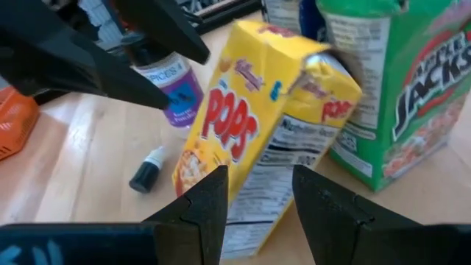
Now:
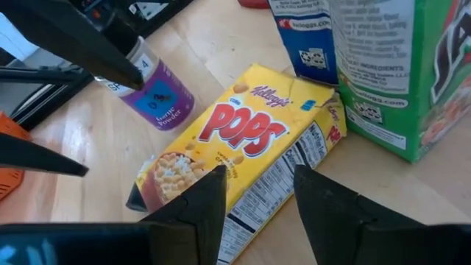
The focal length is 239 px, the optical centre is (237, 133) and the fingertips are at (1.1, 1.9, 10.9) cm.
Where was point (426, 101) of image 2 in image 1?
[388, 137]
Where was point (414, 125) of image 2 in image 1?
[379, 156]
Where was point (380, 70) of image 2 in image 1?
[358, 107]
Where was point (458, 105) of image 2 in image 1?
[413, 150]
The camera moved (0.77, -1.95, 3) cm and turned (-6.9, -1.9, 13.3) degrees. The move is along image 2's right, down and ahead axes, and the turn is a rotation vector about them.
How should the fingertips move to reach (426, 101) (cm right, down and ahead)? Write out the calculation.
Match in image 1: (388, 137)
Lens distortion: small
Corrected for the turn = (388, 137) rotated by (6.9, 1.9, -13.3) degrees = (395, 71)
Disparity in x = 395 − 426 = -31 px
Pixels from centre = 395 − 237 = 158 px
Depth = (focal length × move right − pixels from centre × move ahead) / disparity = (239 × 0.77 − 158 × 3) / (-31) = (184.03 − 474) / (-31) = -289.97 / (-31) = 9.4 cm
Right of the camera = (x − centre x) × depth / focal length = (426 − 237) × 9.4 / 239 = 7.4 cm
Down from the camera = (y − centre y) × depth / focal length = (101 − 133) × 9.4 / 239 = -1.3 cm
From the fingertips = (right, down, depth) − fingertips = (7.4, -1.3, 9.4) − (1.1, 1.9, 10.9) = (6.3, -3.2, -1.5) cm
Between the fingers? no
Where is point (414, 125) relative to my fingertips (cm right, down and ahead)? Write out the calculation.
Match in image 1: (379, 156)
Lens distortion: small
Corrected for the turn = (379, 156) rotated by (6.9, 1.9, -13.3) degrees = (389, 93)
Disparity in y = 93 − 125 = -32 px
Pixels from centre = 93 − 133 = -40 px
Depth = (focal length × move down − pixels from centre × move ahead) / disparity = (239 × (-1.95) − (-40) × 3) / (-32) = (-466.05 − (-120)) / (-32) = -346.05 / (-32) = 10.8 cm
Right of the camera = (x − centre x) × depth / focal length = (414 − 237) × 10.8 / 239 = 8.0 cm
Down from the camera = (y − centre y) × depth / focal length = (125 − 133) × 10.8 / 239 = -0.4 cm
From the fingertips = (right, down, depth) − fingertips = (8.0, -0.4, 10.8) − (1.1, 1.9, 10.9) = (6.9, -2.3, -0.1) cm
Between the fingers? no
